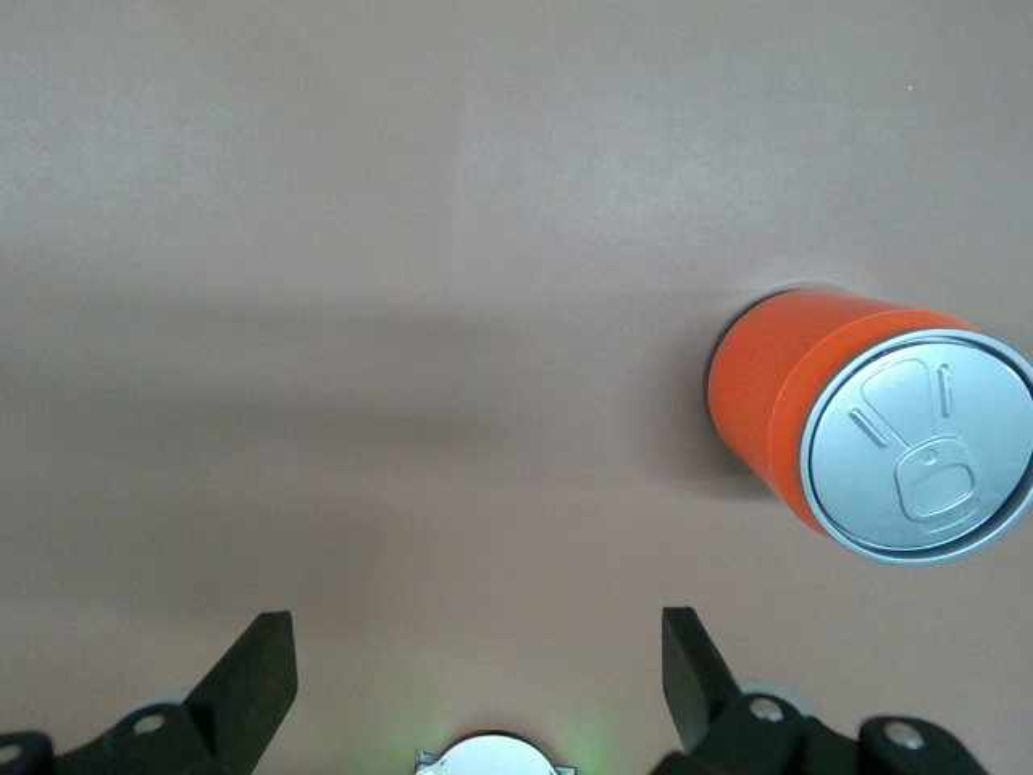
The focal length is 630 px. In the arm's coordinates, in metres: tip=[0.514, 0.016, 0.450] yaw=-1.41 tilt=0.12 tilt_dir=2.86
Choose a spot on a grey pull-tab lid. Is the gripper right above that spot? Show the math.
Grey pull-tab lid: at (919, 467)
Spot straight below the gripper: (529, 345)
Gap right in the image ≈ 0.265 m
Gap up in the image ≈ -0.050 m
Image right, in the arm's axes = (cos(yaw), sin(yaw)) = (cos(-1.41), sin(-1.41)) = (0.160, -0.987)
Image up, in the arm's axes = (-sin(yaw), cos(yaw)) = (0.987, 0.160)
Move = gap right * image right + gap up * image up = 0.265 * (0.160, -0.987) + (-0.050) * (0.987, 0.160) = (-0.007, -0.270) m
Target = tip + move = (0.514, 0.016) + (-0.007, -0.270) = (0.507, -0.254) m
Distance to move = sqrt((-0.007)^2 + (-0.270)^2) = 0.270 m
Lined up (within 0.02 m)? 0.270 >= 0.02, so no
